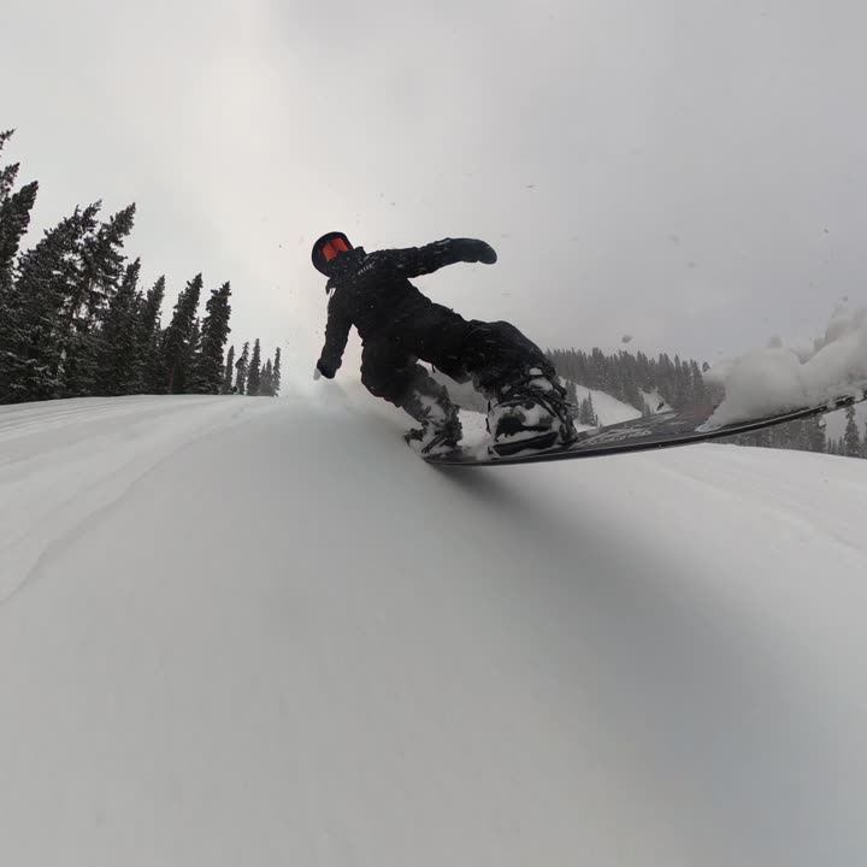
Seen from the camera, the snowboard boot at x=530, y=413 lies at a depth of 140.7 cm.
